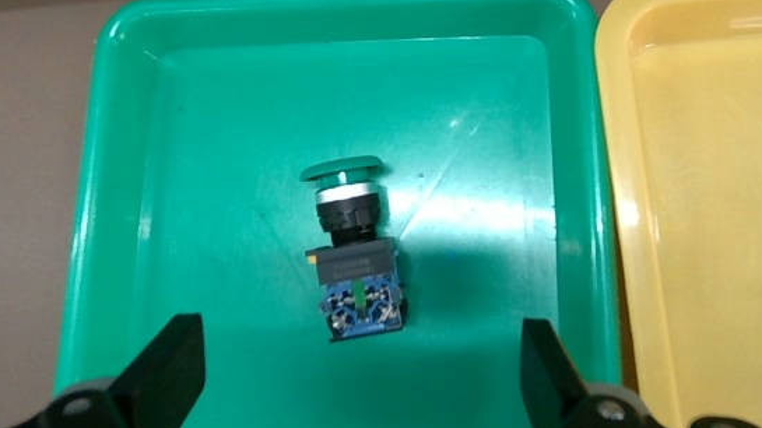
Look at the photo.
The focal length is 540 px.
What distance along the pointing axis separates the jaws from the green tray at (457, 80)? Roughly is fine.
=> 13 cm
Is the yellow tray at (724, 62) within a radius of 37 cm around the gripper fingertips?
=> yes
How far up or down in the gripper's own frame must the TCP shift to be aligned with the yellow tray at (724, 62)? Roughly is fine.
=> up by 8 cm
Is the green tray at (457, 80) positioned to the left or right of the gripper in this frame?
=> right
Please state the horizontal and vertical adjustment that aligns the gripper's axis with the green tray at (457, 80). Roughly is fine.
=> right by 4 cm, up by 7 cm
